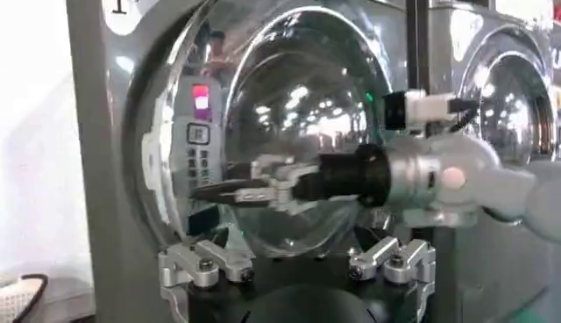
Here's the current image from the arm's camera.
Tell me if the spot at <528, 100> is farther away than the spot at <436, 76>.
yes
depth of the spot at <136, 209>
41.0 cm
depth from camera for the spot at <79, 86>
38.7 cm
